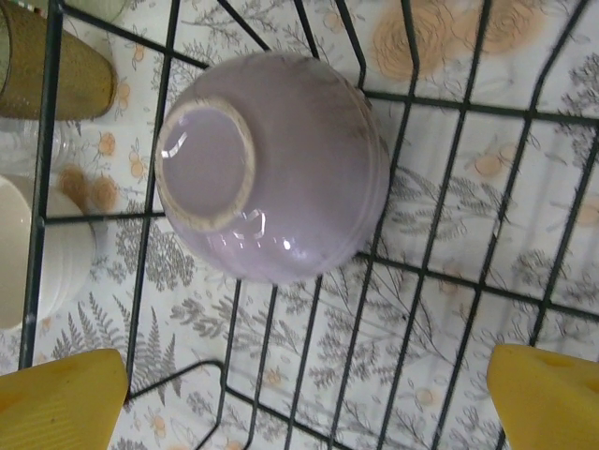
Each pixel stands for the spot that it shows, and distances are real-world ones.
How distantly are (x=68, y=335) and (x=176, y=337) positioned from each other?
13.1 cm

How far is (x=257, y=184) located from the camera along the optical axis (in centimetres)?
13.2

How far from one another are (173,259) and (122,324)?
0.271ft

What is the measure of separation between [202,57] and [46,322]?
28.7 cm

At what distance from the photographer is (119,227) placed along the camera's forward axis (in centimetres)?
29.3

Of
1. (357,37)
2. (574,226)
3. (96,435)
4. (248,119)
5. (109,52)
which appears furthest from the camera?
(109,52)

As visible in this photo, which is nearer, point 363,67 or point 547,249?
point 547,249

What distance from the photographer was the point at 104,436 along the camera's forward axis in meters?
0.085

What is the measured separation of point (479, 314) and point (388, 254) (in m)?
0.055

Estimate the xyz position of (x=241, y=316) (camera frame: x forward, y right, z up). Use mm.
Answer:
(249, -41, -62)

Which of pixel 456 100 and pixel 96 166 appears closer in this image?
pixel 456 100

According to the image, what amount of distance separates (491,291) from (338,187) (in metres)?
0.102

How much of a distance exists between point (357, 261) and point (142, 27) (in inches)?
9.11

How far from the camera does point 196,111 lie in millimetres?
140

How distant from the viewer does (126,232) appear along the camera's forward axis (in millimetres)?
289

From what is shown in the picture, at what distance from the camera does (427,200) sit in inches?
7.68

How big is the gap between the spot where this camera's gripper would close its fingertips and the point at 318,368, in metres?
0.146

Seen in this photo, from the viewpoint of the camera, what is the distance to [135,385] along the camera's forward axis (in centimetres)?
29.8

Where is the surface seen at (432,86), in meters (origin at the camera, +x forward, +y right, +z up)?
(0.190, 0.068, 0.072)

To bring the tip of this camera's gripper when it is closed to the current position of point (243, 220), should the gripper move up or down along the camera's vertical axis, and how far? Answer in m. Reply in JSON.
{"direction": "up", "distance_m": 0.037}

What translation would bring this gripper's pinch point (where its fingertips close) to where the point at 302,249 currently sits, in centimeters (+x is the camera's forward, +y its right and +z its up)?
(5.4, -0.1, 2.6)

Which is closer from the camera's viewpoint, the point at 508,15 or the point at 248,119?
the point at 248,119

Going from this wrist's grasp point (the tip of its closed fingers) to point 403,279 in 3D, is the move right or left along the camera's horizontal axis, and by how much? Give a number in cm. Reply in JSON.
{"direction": "right", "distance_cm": 5.5}

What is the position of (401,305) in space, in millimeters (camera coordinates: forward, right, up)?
(205, 55, -45)

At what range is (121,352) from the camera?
30.2cm

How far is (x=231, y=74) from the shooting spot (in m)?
0.143

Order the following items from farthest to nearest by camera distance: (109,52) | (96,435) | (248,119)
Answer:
1. (109,52)
2. (248,119)
3. (96,435)
